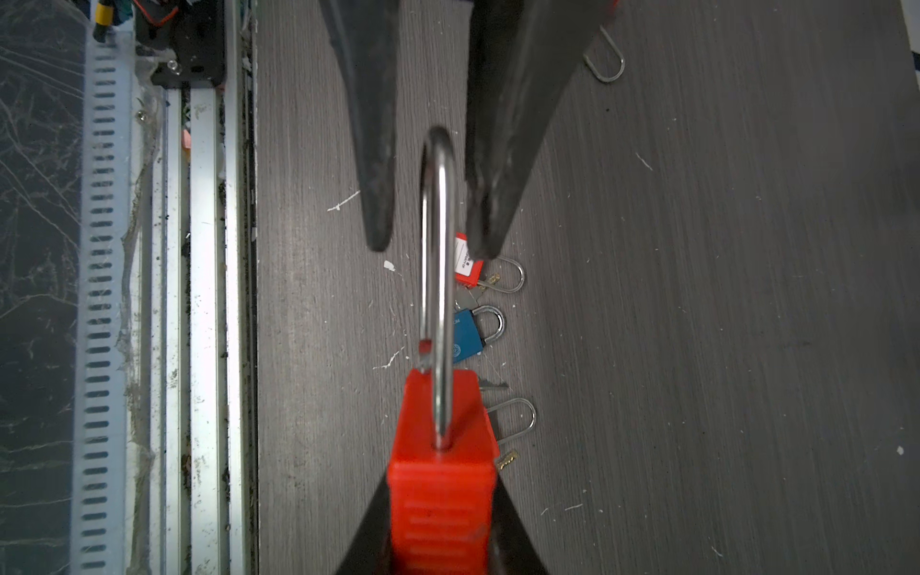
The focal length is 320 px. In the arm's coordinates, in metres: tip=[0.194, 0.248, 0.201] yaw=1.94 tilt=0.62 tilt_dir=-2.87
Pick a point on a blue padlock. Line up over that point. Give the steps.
Blue padlock: pixel (467, 342)
Going straight down, the gripper lands at: (435, 474)
Offset right in the image: about 0.041 m
Offset up in the image: about 0.036 m
Image right, in the arm's axes = (cos(yaw), sin(yaw)) = (cos(1.94), sin(1.94)) = (-0.361, 0.933)
Image up, in the arm's axes = (-sin(yaw), cos(yaw)) = (-0.933, -0.361)
Move = offset right * image right + offset up * image up = 0.041 * (-0.361, 0.933) + 0.036 * (-0.933, -0.361) = (-0.048, 0.025) m
Target = tip + move = (0.194, 0.248) + (-0.048, 0.025) = (0.146, 0.273) m
Distance to move = sqrt((-0.048)^2 + 0.025^2) = 0.054 m
Lined up before the move (within 0.02 m)? 0.054 >= 0.02, so no
